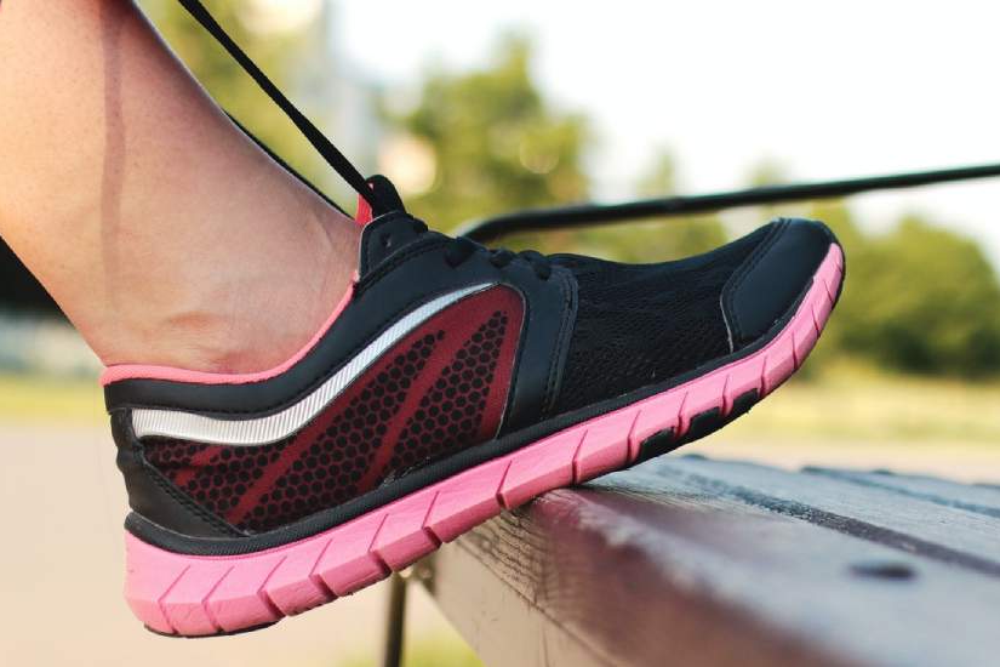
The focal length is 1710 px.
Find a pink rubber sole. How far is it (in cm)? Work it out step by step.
Pixel: (446, 503)
Edges: (148, 623), (834, 305)
Size in the image = √((834 - 148)² + (623 - 305)²) = 756 px
Real size ≈ 25.8 cm
Distance = focal length × real size / size in the image = 1710 × 25.8 / 756 = 58.4 cm
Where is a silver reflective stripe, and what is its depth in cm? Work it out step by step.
Pixel: (296, 409)
Edges: (136, 433), (492, 283)
Size in the image = √((492 - 136)² + (433 - 283)²) = 386 px
Real size ≈ 13.3 cm
Distance = focal length × real size / size in the image = 1710 × 13.3 / 386 = 58.9 cm
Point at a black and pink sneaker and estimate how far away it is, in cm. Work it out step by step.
Pixel: (439, 409)
Edges: (130, 524), (838, 262)
Size in the image = √((838 - 130)² + (524 - 262)²) = 755 px
Real size ≈ 26.3 cm
Distance = focal length × real size / size in the image = 1710 × 26.3 / 755 = 59.6 cm
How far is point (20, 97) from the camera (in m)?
0.564
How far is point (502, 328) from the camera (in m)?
0.614
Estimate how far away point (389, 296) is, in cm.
60.2
